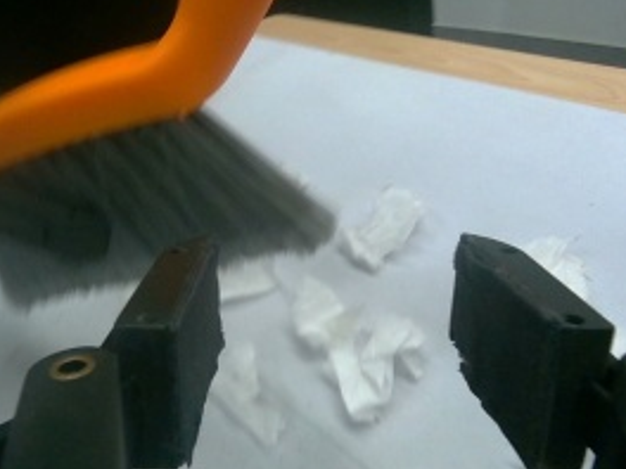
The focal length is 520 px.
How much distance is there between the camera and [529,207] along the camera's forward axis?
30.6 centimetres

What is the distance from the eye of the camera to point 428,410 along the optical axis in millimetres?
222

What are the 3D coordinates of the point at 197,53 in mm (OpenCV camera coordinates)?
(-28, -45, 127)

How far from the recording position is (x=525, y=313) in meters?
0.077

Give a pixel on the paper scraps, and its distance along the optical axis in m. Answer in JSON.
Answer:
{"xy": [363, 354], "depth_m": 0.234}

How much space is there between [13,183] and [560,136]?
12.83 inches

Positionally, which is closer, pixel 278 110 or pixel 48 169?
pixel 48 169

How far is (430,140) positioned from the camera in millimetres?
375

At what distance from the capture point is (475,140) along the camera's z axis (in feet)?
1.197

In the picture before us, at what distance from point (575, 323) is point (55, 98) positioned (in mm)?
137

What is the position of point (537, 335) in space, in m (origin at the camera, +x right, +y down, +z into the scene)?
(0.032, 0.014, 0.074)

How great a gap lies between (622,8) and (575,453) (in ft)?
5.891

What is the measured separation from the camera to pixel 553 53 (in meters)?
1.648

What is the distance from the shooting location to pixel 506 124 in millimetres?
373

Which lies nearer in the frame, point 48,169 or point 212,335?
point 212,335

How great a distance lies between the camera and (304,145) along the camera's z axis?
0.400 m

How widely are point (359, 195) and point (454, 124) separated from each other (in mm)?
101

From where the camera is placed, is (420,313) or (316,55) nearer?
(420,313)
